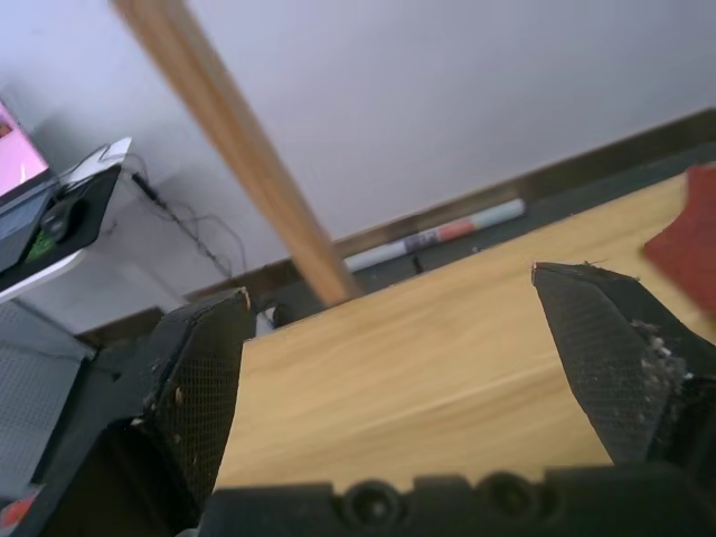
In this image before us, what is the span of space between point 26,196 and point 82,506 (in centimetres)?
100.6

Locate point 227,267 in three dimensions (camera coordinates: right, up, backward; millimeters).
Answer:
(-387, -9, -1251)

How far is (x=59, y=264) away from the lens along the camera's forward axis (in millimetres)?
667

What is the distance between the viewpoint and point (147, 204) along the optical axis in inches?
40.68

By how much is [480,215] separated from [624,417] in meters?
1.169

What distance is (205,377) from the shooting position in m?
0.077

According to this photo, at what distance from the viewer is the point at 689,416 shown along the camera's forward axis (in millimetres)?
63

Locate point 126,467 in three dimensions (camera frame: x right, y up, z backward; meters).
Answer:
(-0.038, -0.033, -0.069)

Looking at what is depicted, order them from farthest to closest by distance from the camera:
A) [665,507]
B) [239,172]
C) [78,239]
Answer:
[78,239] > [239,172] > [665,507]

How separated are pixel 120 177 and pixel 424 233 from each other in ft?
2.483

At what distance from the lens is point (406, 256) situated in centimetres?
126.5

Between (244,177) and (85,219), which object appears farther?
(85,219)

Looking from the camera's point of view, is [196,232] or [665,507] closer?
[665,507]

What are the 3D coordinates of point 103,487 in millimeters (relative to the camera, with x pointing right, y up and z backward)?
(-40, -35, -66)

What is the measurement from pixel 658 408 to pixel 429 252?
118.1cm

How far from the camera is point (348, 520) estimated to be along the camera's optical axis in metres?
0.051

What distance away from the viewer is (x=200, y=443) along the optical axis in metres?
0.075

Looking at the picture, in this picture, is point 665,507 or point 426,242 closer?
point 665,507

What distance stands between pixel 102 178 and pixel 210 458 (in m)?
0.893

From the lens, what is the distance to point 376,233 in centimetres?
121.9

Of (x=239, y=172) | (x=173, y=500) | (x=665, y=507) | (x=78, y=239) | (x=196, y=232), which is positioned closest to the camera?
(x=665, y=507)

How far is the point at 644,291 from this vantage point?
76 millimetres
